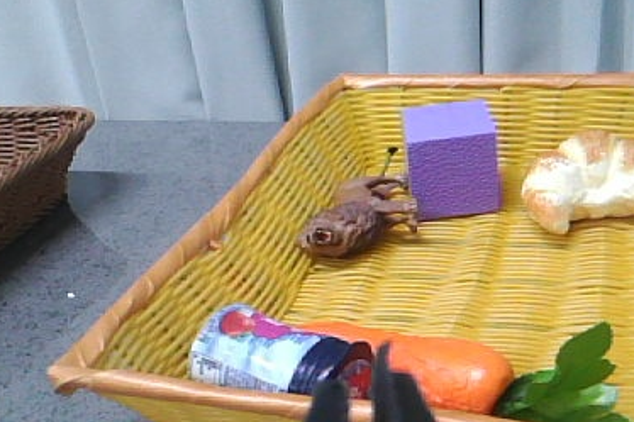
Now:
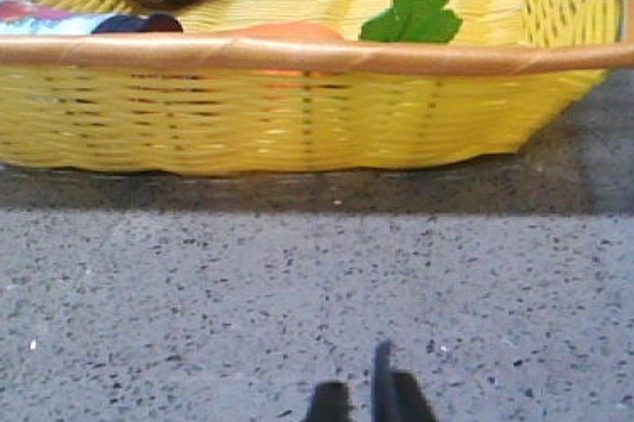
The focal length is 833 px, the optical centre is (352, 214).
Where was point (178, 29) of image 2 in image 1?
[368, 351]
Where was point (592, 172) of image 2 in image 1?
out of view
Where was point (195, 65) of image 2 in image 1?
out of view
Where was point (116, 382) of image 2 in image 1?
out of view
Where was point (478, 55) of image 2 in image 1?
out of view
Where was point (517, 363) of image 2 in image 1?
out of view
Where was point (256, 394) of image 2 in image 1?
out of view
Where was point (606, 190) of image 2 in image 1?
out of view
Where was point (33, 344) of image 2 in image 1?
out of view
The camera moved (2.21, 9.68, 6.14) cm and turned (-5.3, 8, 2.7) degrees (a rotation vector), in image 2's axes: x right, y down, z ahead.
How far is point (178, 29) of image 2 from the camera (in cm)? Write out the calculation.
In image 1: (368, 351)
Lens distortion: small
Corrected for the turn = (368, 351) rotated by (5.3, -8, -2.7) degrees = (256, 275)
Shift in y = 275 − 29 = 246 px
Pixels from centre = 275 − 214 = 61 px
Depth = (focal length × move down − pixels from centre × move ahead) / shift = (833 × 9.68 − 61 × 6.14) / 246 = (8063.44 − 374.54) / 246 = 7688.9 / 246 = 31.3 cm
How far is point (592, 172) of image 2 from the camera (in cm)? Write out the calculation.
In image 1: out of view, so can't triangulate
Estimated depth ≈ 30.6 cm
